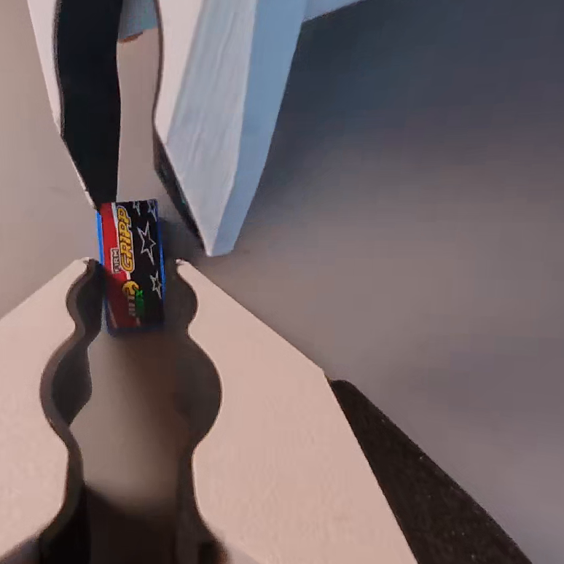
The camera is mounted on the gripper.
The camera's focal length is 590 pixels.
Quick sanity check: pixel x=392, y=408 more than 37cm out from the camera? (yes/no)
no
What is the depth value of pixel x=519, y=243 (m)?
0.176m, roughly.
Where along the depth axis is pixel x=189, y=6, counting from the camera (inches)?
It's 3.6in away.
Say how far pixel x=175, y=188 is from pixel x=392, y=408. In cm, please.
~8.1cm
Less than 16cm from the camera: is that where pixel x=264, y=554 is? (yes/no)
yes
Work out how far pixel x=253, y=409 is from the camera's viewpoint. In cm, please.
Maybe 9.0cm.
